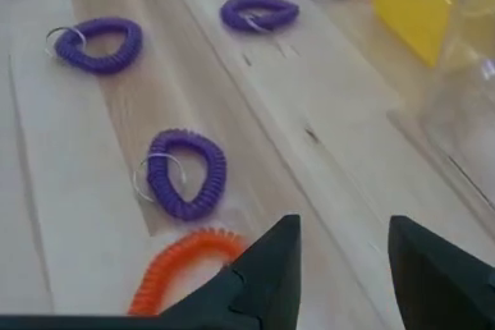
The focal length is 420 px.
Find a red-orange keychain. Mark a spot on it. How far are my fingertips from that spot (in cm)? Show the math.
Where the fingertips would meet: pixel (346, 229), depth ~ 10.9 cm
Red-orange keychain: pixel (175, 266), depth ~ 17.9 cm
Ahead = object depth - fingertip depth = 17.9 - 10.9 = 7.0 cm
Right of the fingertips ~ -6.7 cm
Down from the fingertips ~ 2.8 cm
Total distance = sqrt(ahead**2 + right**2 + down**2) = sqrt(7.0**2 + (-6.7)**2 + 2.8**2) = 10.1 cm
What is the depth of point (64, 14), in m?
0.29
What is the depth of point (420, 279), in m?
0.08
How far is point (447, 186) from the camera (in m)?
0.23
